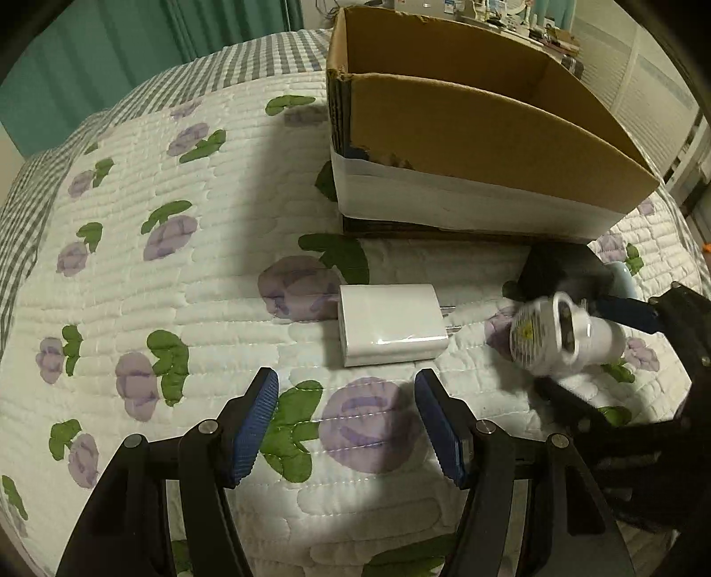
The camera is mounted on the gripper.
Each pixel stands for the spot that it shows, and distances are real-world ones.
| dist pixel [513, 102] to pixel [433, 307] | 0.107 metres |
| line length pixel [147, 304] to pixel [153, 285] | 0.014 metres |
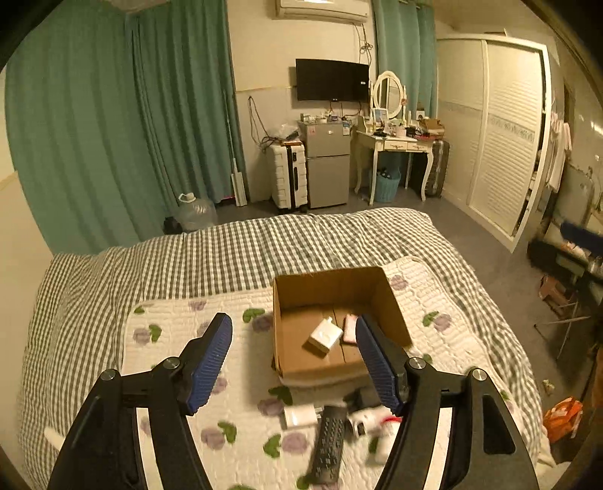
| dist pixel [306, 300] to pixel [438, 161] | 2.429 metres |
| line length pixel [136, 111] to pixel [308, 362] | 2.374 metres |
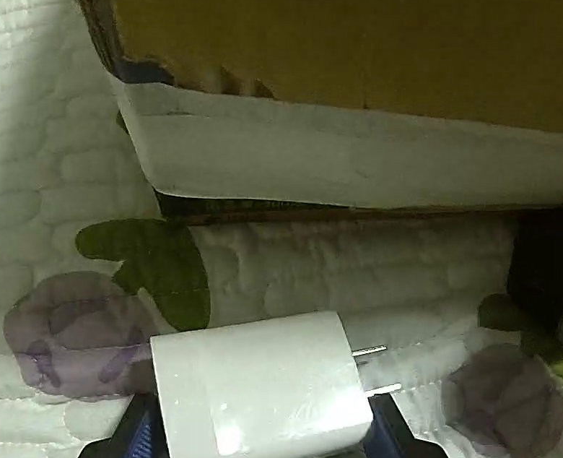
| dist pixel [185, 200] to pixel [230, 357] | 0.047 metres |
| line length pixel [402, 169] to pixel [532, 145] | 0.036 metres |
